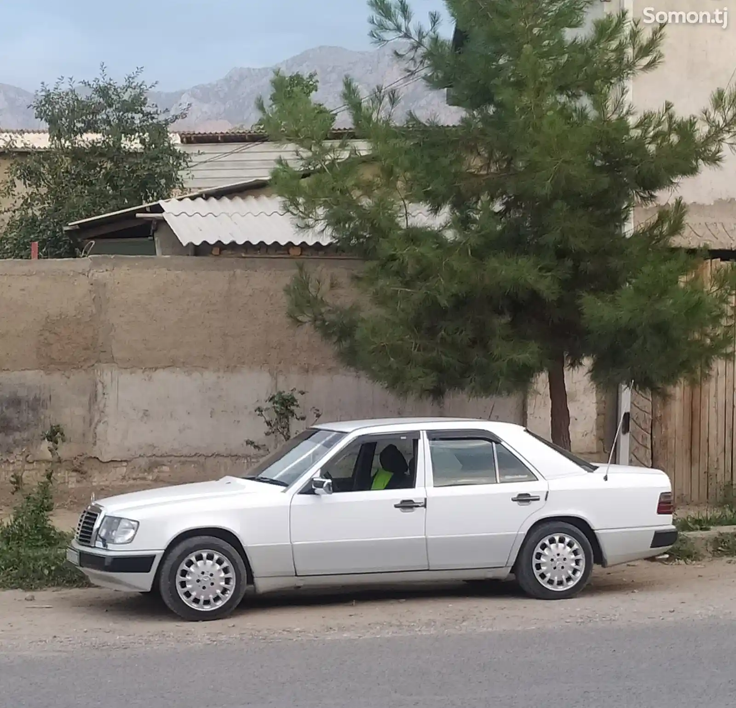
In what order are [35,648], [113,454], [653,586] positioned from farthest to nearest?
[113,454] > [653,586] > [35,648]

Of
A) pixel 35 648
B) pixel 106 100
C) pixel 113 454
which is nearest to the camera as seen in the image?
pixel 35 648

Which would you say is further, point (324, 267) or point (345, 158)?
point (324, 267)

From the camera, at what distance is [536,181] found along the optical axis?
9.55 m

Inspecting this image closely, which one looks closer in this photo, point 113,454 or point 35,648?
point 35,648

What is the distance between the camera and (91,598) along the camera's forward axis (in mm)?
9367

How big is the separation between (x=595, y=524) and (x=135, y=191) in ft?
40.7

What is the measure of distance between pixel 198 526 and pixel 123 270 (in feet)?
16.7

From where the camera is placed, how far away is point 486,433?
9.02 metres

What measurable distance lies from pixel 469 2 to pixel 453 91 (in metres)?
0.83

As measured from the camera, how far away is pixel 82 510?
12.5 metres

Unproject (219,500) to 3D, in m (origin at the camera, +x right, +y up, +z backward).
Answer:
(-1.08, -1.06, -8.41)

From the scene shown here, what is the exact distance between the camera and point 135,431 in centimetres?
1264

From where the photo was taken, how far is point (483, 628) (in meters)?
8.05

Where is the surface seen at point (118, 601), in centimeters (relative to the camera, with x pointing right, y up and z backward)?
(-199, -197, -924)

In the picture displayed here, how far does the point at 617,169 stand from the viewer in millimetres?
10055

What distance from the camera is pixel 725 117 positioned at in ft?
33.3

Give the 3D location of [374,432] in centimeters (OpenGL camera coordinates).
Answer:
(5, -60, -888)

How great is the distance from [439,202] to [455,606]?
361 centimetres

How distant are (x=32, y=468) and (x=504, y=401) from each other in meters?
5.20

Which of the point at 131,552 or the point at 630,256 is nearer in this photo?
the point at 131,552

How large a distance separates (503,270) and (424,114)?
218cm

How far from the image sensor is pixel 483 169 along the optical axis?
10.5 m
